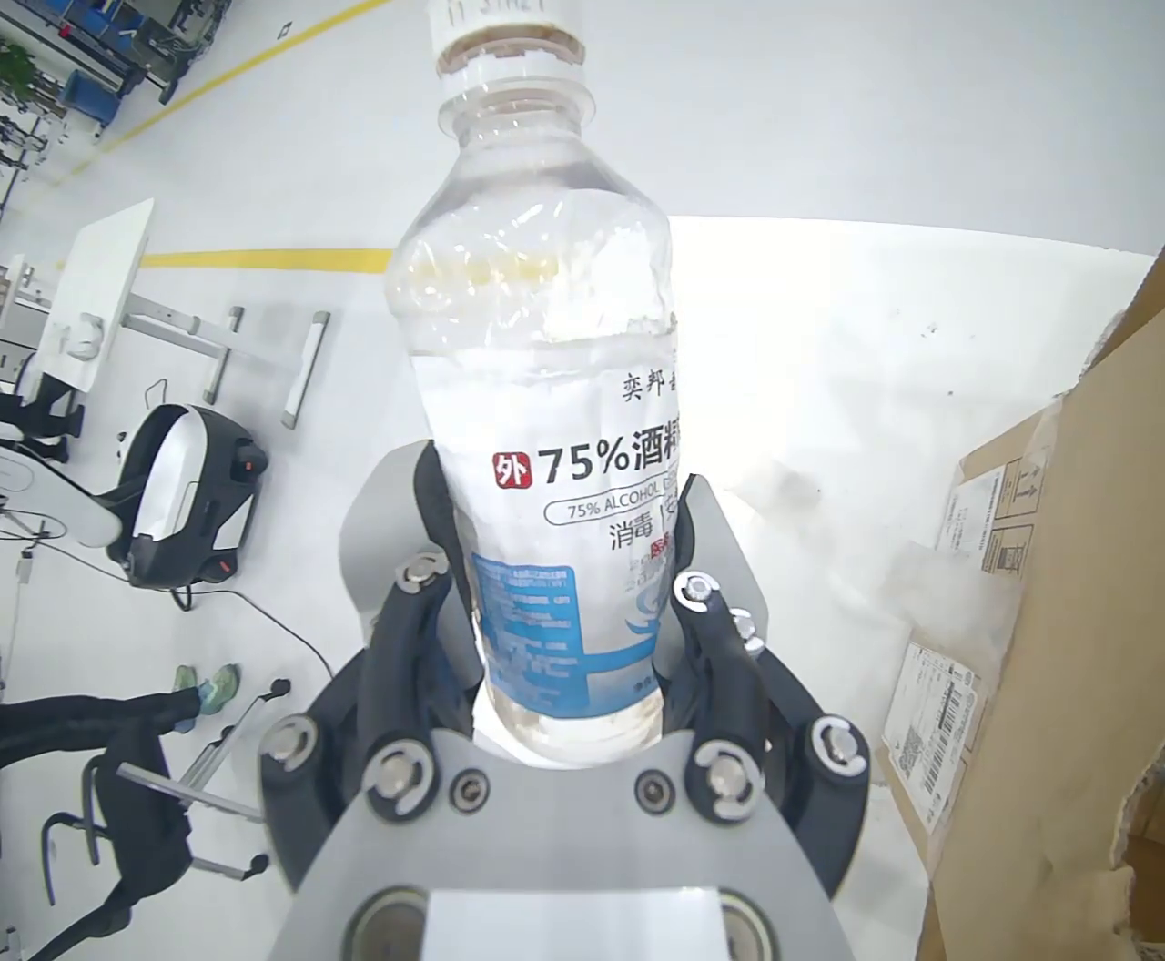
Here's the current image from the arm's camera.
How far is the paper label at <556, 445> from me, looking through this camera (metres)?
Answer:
Around 0.089 metres
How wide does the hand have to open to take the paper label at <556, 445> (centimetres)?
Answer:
Around 5.2 centimetres
